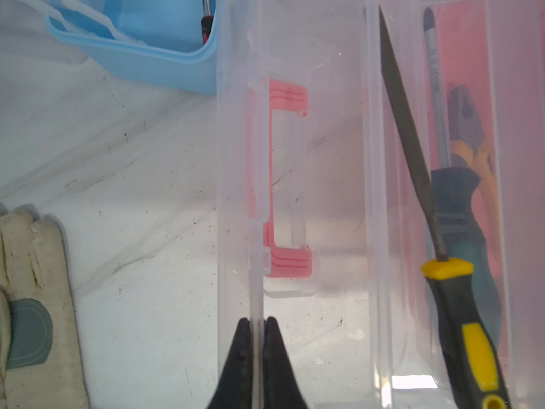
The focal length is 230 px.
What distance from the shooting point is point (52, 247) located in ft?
0.769

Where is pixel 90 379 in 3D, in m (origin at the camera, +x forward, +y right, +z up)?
(0.236, -0.194, -0.175)

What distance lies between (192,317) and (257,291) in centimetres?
18.8

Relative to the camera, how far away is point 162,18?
0.850ft

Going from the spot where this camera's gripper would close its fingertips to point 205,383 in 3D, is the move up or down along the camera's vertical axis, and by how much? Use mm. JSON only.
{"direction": "down", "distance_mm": 126}

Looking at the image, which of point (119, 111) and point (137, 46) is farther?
point (119, 111)

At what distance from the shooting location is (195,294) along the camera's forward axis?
24.3 cm

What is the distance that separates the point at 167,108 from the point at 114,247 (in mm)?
156

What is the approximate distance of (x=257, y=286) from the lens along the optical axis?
9.2 cm

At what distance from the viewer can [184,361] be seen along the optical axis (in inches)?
9.41

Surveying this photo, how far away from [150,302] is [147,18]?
1.000ft

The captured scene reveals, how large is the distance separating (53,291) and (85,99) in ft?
0.670

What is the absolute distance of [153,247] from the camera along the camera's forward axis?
24.5cm

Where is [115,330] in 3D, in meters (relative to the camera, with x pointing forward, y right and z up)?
(0.240, -0.169, -0.127)

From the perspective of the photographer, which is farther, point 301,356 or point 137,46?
point 301,356

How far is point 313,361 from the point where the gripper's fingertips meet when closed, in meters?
0.177

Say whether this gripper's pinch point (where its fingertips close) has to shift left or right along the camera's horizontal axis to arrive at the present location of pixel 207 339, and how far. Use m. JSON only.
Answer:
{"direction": "left", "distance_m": 0.064}

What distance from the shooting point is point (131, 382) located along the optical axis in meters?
0.237

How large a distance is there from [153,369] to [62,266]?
5.63 inches

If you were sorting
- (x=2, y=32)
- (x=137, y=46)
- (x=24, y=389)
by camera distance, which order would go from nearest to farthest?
(x=137, y=46)
(x=24, y=389)
(x=2, y=32)

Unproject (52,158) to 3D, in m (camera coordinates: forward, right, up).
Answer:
(0.250, -0.254, 0.049)

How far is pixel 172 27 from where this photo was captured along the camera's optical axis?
0.258 m

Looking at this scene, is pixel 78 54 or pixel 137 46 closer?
pixel 137 46

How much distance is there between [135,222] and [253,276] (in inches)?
8.25

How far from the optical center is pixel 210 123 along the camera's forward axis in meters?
0.253

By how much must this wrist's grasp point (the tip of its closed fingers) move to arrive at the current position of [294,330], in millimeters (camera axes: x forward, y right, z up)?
(142, 26, -71)

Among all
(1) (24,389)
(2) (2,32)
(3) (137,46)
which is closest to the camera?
(3) (137,46)
